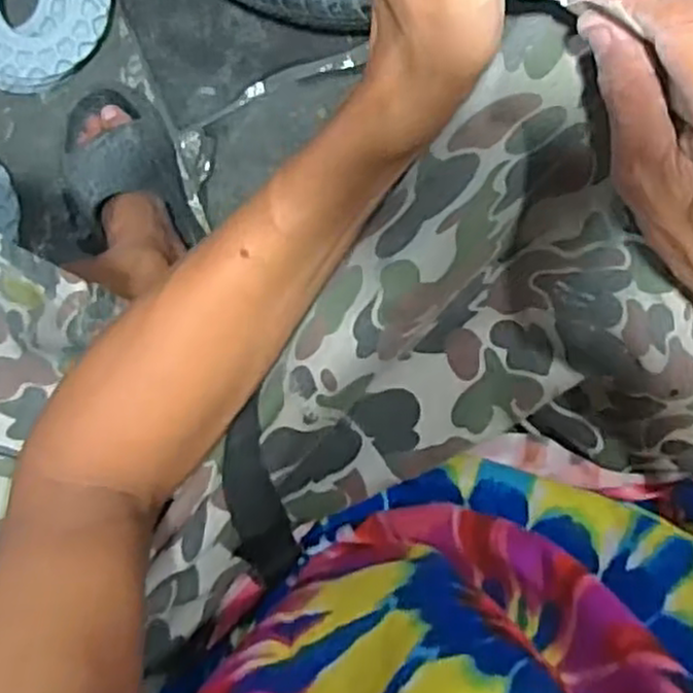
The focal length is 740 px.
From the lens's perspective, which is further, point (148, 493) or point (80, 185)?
point (80, 185)

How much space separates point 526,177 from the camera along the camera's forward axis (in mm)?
319

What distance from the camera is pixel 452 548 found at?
0.365 meters

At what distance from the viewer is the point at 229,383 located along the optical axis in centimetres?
34.2

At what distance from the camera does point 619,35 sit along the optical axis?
0.252 metres

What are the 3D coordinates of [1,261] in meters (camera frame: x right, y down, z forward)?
(-0.204, -0.056, 0.436)

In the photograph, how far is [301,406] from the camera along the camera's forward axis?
353 mm

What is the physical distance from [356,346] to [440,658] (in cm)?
12.7

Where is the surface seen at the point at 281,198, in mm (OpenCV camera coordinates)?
(-26, -61, 286)

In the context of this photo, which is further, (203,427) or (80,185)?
(80,185)

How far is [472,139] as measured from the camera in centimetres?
31.9

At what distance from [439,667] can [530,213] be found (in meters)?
0.187

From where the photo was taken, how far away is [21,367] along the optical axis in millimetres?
414

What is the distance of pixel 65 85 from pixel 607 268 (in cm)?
64.2

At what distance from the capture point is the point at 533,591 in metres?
0.339

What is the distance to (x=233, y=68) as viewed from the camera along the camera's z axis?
0.743m

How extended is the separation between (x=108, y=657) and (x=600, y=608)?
178 mm

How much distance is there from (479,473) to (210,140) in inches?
20.09

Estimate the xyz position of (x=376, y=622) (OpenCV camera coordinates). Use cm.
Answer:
(1.1, 9.3, 29.7)

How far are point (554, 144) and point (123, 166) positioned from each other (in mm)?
541
